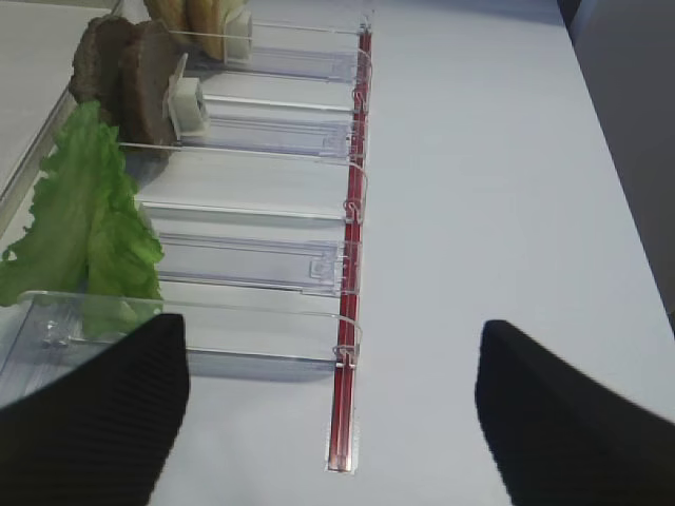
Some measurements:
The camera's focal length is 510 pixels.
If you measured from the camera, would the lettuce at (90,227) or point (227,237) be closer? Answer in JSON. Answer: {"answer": "lettuce at (90,227)"}
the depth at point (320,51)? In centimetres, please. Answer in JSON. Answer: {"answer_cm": 47.5}
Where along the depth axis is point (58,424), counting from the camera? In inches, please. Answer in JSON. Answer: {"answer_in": 2.8}
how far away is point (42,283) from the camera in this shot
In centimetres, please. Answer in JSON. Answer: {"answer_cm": 26.8}
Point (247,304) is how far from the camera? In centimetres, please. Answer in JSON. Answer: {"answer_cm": 32.0}
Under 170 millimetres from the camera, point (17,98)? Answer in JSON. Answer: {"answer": false}
